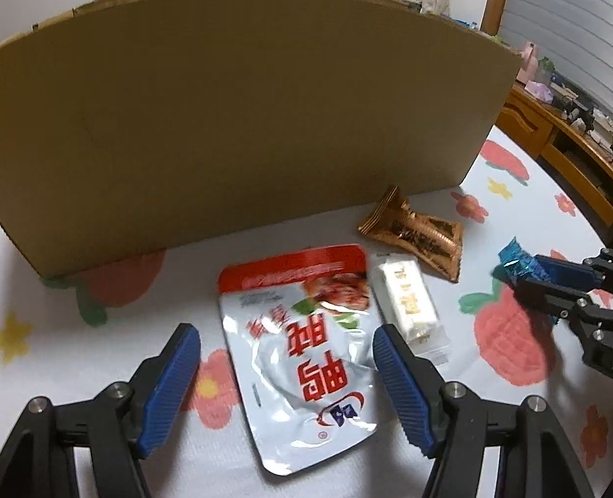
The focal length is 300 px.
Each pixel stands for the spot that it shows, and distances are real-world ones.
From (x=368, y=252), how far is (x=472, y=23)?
1.890 m

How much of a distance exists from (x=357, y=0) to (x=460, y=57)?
67 mm

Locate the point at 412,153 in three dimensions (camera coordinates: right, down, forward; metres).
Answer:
(0.060, -0.054, 0.159)

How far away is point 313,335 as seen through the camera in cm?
12.1

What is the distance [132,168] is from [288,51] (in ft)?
0.230

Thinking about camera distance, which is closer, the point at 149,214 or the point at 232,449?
the point at 232,449

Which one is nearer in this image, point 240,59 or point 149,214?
point 240,59

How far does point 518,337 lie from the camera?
5.81 inches

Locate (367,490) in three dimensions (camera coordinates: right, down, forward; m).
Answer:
(0.026, 0.096, 0.091)

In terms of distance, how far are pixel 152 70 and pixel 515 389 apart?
0.218 metres

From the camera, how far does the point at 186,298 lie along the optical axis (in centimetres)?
13.5

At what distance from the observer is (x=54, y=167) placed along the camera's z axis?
8.0 centimetres

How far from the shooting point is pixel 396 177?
6.82 inches

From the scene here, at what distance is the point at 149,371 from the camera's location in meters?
0.078

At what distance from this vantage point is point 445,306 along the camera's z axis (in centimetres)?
15.5

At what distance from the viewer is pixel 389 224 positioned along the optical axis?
16.3 cm

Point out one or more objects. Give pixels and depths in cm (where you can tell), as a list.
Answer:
- copper-coloured wrapper (414, 231): 16.1 cm
- large cardboard box (217, 120): 9.7 cm
- red top band (294, 267)

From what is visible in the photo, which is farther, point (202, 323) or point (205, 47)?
point (202, 323)
